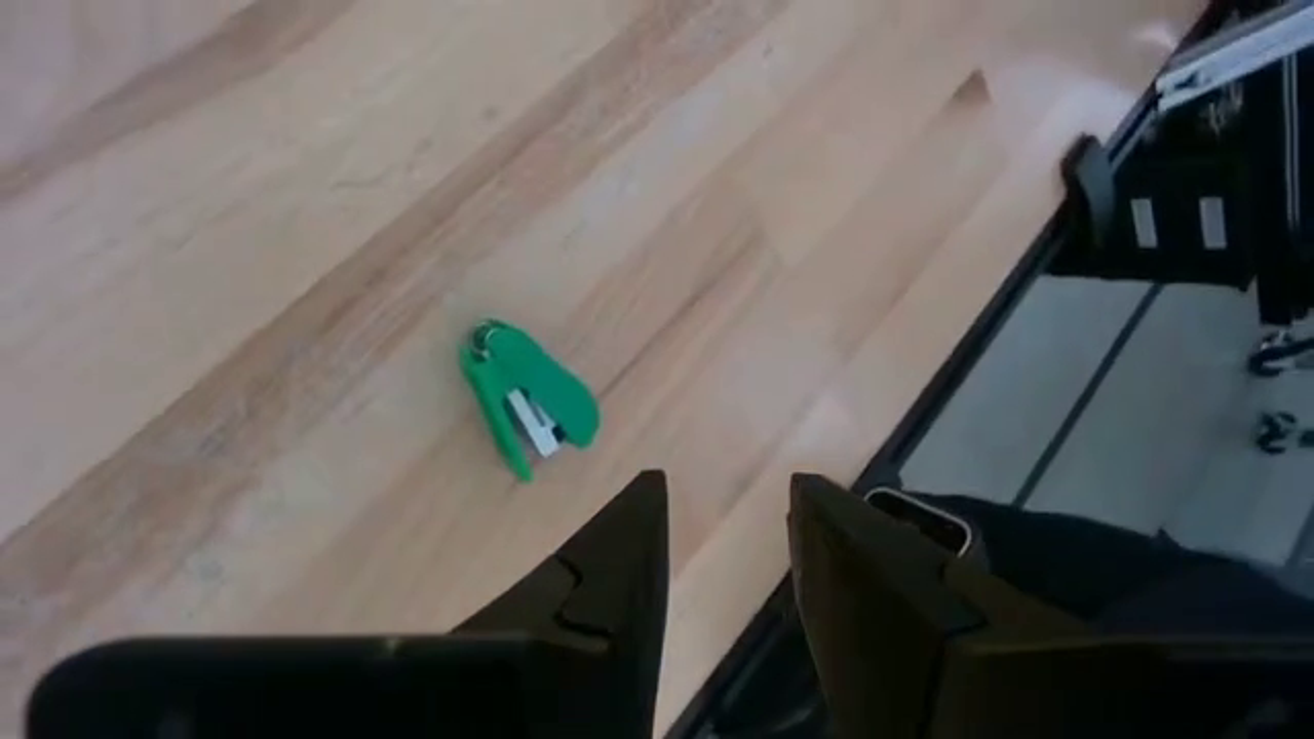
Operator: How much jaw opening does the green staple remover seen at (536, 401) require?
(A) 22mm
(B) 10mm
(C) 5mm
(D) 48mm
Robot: A
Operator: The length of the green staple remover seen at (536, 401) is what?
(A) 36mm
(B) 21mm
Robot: A
